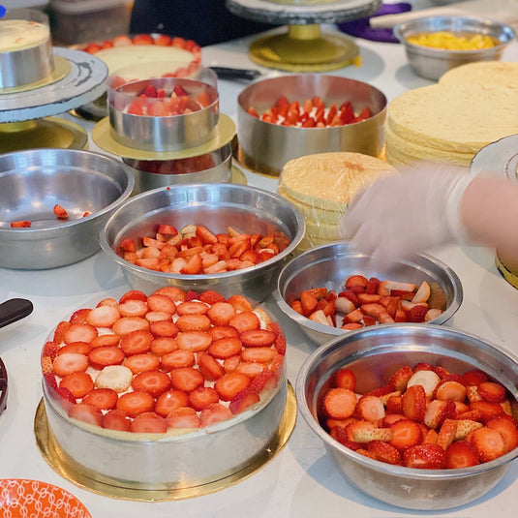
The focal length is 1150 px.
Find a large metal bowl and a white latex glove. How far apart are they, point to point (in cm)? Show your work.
Large metal bowl: at (212, 217), depth ≈ 145.9 cm
White latex glove: at (407, 214), depth ≈ 112.2 cm
Offset in the image plane ≈ 20.4 cm
Depth offset = 145.9 − 112.2 = 33.7 cm
Total distance = √(offset in the image plane² + depth offset²) = √(20.4² + 33.7²) = 39.4 cm
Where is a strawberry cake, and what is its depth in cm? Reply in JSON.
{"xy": [165, 387], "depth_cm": 108.1}
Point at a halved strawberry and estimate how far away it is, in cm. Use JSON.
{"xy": [152, 382], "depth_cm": 108.0}
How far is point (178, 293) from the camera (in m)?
1.232
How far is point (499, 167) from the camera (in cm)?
137.6
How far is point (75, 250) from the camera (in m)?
1.402
